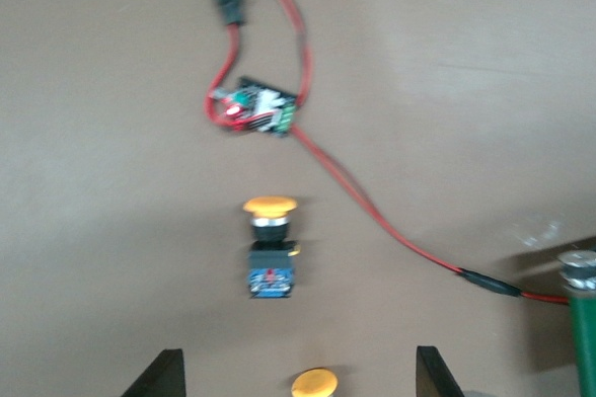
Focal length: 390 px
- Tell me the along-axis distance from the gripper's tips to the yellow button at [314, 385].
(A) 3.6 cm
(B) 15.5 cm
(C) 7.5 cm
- B
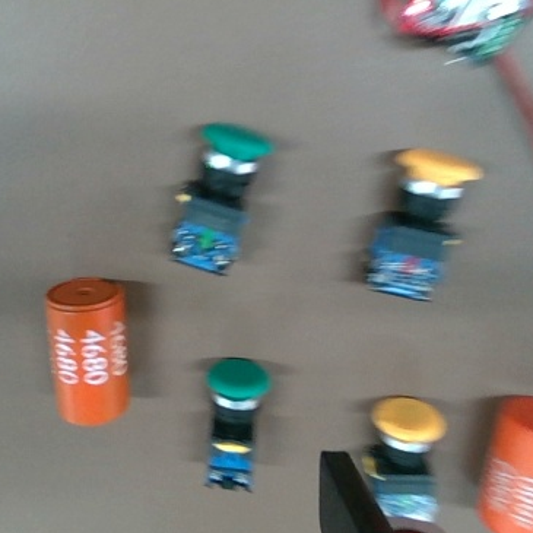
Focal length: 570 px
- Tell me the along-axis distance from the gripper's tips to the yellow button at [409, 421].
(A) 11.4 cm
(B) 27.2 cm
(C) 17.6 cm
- C
